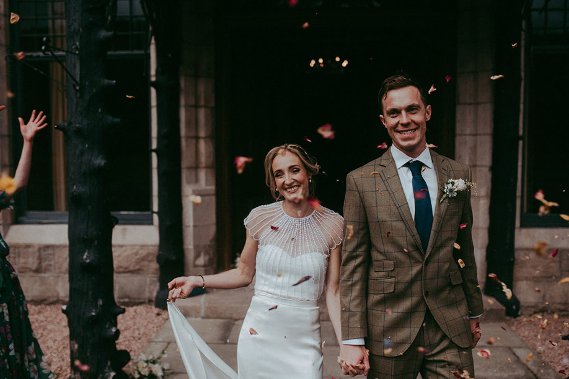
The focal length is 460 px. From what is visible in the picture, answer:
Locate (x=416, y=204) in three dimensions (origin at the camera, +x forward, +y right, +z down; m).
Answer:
(2.24, 0.65, 0.07)

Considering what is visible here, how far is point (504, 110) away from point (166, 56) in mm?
3913

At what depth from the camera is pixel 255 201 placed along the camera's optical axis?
6.52 m

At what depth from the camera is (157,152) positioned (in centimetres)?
544

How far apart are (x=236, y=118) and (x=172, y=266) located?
2168 mm

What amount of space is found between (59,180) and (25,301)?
10.6 ft

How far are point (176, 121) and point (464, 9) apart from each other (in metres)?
3.64

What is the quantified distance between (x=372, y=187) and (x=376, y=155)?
14.4ft

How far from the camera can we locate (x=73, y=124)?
3.27 meters

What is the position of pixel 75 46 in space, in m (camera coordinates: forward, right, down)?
(3.28, -1.50, -1.03)

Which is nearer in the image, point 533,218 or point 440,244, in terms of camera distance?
point 440,244

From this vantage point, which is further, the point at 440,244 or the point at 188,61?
the point at 188,61

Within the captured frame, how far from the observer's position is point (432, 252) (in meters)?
2.22

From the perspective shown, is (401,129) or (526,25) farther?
(526,25)

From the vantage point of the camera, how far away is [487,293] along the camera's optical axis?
5.40m

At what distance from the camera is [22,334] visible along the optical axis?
321 centimetres

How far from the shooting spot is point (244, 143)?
20.9ft

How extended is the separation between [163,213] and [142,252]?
2.12 ft

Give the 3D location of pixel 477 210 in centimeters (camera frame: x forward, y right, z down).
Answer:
(533, 226, 24)

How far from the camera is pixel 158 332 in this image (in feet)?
15.7

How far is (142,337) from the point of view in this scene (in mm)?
4781
